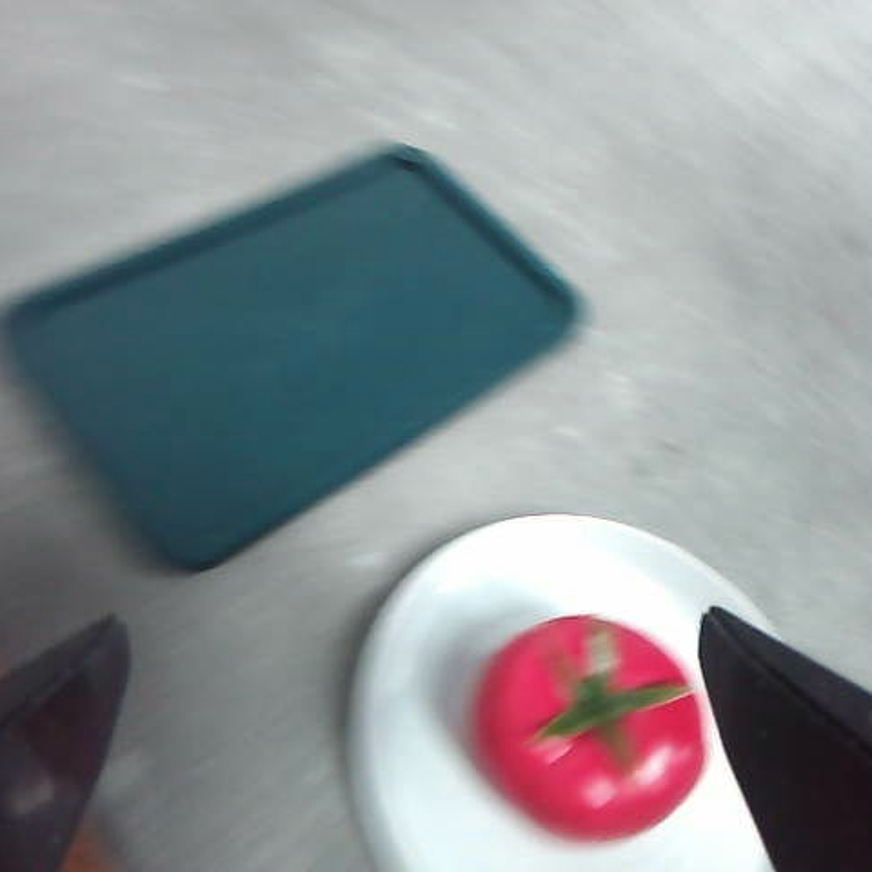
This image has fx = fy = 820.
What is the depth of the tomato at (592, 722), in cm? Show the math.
Physical span ≈ 7.3 cm
Endpoints: (513, 802), (663, 652)
Span in pixels = sqrt((663 - 513)^2 + (802 - 652)^2) = 212 px
Distance = focal length * physical span / span in pixels = 820 * 7.3 / 212 = 28.2 cm
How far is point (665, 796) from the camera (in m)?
0.275
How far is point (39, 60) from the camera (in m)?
0.486
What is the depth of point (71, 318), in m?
0.392
